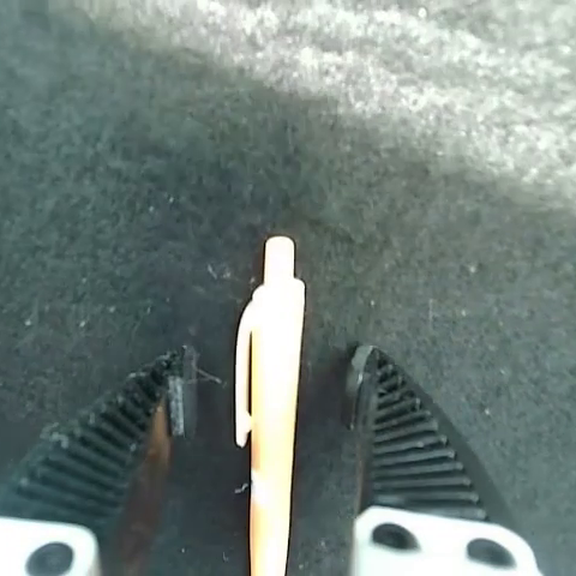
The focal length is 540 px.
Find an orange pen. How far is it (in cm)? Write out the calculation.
Pixel: (274, 383)
Endpoints: (236, 403), (297, 408)
Apparent size = √((297 − 236)² + (408 − 403)²) = 61 px
Physical size ≈ 1.7 cm
Depth = focal length × physical size / apparent size = 540 × 1.7 / 61 = 15.0 cm
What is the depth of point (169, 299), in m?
0.142
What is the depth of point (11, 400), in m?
0.160
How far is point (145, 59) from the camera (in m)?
0.118
